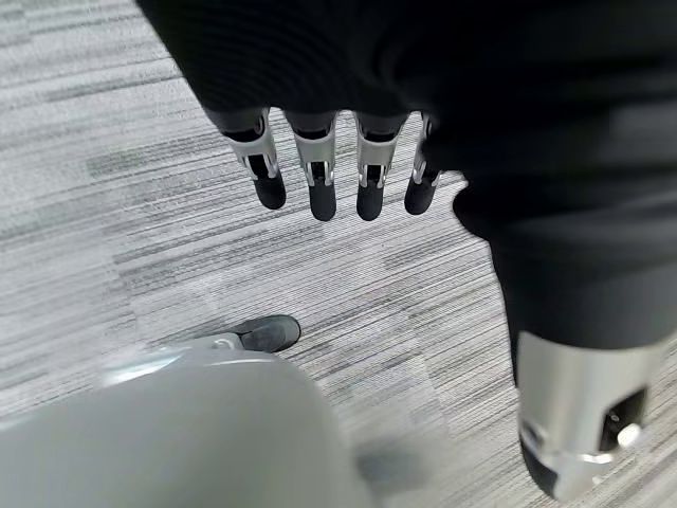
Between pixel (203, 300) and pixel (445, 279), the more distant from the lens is pixel (445, 279).
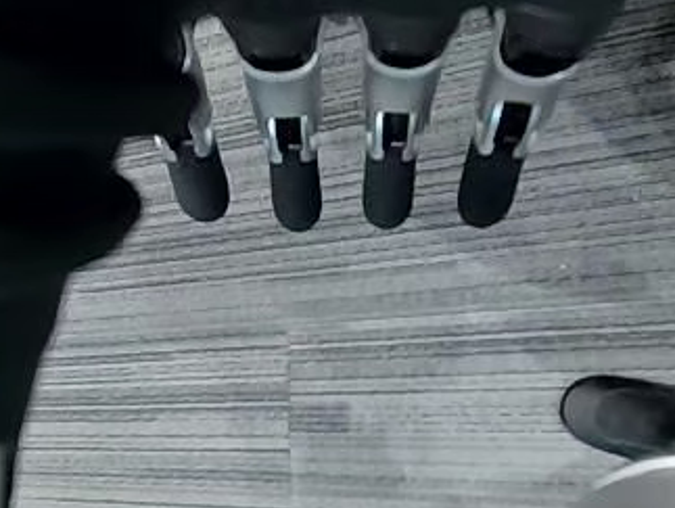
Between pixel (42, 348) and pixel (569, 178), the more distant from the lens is pixel (569, 178).
